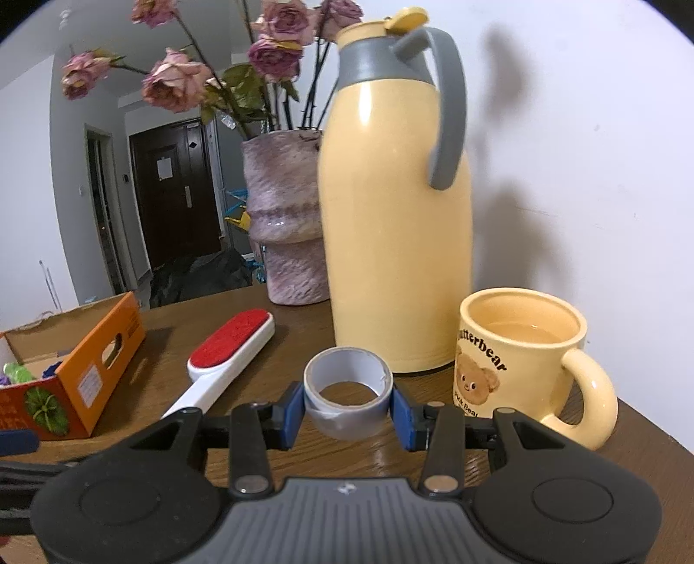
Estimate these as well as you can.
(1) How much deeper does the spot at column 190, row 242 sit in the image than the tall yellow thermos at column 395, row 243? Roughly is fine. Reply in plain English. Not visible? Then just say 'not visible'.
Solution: 397 cm.
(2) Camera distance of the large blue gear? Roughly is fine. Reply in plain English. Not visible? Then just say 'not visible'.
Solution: not visible
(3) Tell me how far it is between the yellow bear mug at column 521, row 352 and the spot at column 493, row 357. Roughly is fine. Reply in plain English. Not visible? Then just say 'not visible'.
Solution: I'd say 2 cm.
